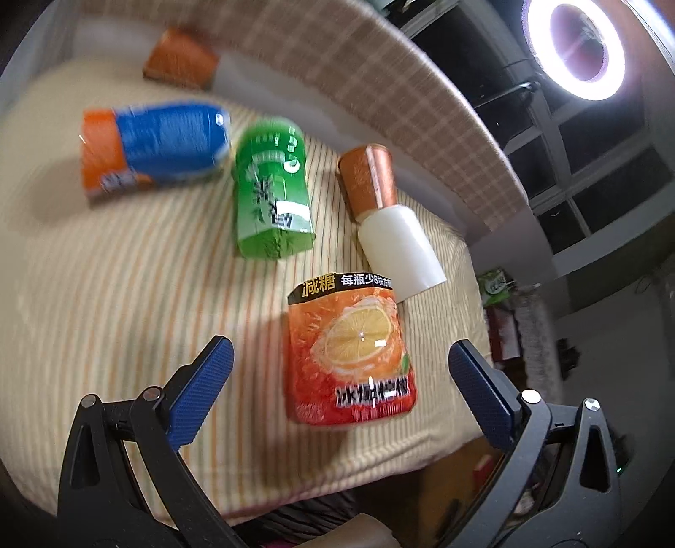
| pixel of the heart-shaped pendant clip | No heart-shaped pendant clip visible |
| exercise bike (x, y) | Not in view |
| can see the orange lemon-print cup | Y |
| pixel of the white cup | (401, 253) |
| camera range to pixel (308, 157) | 0.317m |
| distance camera to pixel (275, 178) | 0.184m |
| blue-and-orange cup position in the image | (152, 143) |
